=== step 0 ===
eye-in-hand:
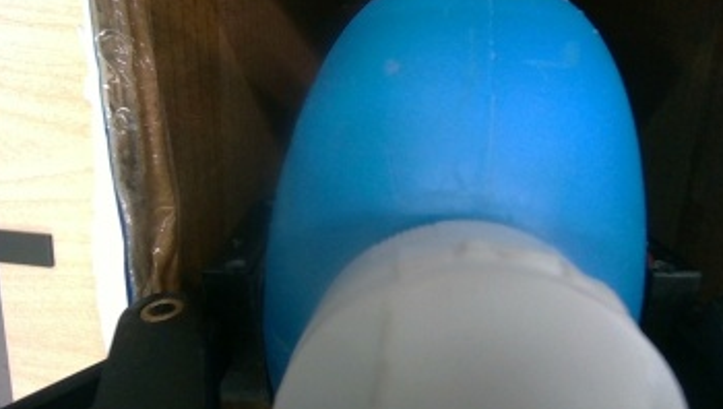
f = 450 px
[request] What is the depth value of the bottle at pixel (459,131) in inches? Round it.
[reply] 3in
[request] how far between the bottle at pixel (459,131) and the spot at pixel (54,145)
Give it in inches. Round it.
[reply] 11in
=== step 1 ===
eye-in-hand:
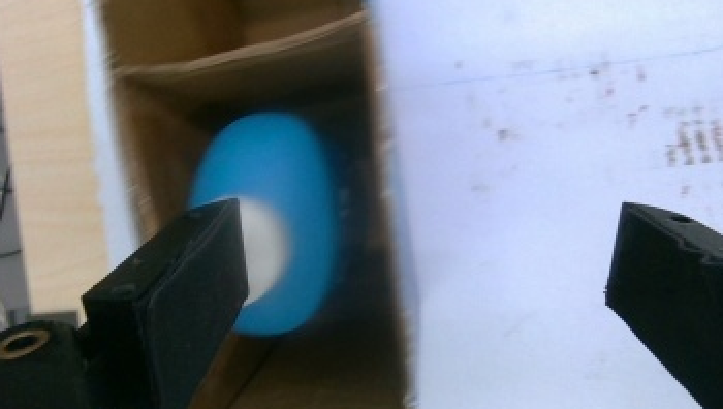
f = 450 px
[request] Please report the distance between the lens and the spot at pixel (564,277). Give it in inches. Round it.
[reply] 12in
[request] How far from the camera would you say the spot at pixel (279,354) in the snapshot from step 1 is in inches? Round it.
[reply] 11in
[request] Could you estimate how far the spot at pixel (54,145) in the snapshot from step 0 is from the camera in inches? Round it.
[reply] 10in
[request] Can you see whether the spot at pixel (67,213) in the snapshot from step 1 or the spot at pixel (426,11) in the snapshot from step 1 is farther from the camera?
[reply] the spot at pixel (67,213) in the snapshot from step 1
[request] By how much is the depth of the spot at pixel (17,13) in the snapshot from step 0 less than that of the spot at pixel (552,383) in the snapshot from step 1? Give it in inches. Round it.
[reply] 3in
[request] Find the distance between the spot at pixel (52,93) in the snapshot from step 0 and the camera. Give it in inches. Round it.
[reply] 10in
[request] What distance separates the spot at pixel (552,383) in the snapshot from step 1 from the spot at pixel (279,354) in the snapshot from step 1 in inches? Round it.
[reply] 8in
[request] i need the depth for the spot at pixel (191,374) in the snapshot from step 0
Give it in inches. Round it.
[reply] 3in
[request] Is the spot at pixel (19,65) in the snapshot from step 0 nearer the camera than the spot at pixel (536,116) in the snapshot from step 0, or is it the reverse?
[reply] the spot at pixel (536,116) in the snapshot from step 0
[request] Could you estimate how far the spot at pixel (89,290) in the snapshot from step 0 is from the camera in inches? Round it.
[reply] 11in
